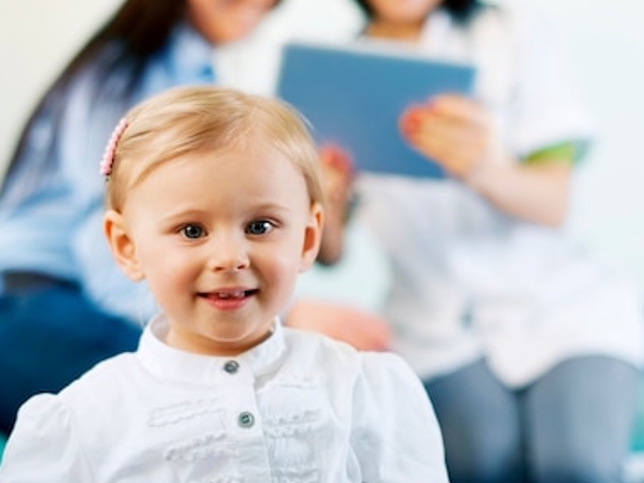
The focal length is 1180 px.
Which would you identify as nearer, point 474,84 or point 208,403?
point 208,403

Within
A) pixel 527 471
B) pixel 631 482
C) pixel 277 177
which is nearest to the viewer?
pixel 277 177

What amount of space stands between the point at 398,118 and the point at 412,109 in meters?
0.02

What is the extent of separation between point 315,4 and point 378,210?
0.90 feet

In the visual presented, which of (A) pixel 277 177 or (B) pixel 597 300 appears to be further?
(B) pixel 597 300

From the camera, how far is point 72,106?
54.3 inches

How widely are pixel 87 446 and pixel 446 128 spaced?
0.70 m

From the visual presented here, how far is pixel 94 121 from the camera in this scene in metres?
1.35

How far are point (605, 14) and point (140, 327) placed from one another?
2.67 ft

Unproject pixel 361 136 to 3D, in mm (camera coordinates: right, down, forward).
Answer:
(46, -124, 1400)

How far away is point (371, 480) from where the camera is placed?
86cm

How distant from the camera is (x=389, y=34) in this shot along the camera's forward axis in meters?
1.51

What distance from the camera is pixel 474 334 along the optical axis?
149cm

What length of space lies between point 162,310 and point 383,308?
688 millimetres

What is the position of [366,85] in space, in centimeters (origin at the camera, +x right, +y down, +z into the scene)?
(5, -18, 135)

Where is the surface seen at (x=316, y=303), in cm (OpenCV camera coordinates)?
(-1, 7, 130)

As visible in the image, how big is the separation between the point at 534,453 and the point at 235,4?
0.64m

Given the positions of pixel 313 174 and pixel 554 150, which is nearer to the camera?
pixel 313 174

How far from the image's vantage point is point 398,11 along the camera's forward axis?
1506 millimetres

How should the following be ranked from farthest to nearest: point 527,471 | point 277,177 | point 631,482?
point 631,482
point 527,471
point 277,177

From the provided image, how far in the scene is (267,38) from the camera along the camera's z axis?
1.49 metres

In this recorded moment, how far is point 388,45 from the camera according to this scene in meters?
1.48

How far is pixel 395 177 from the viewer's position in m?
1.46
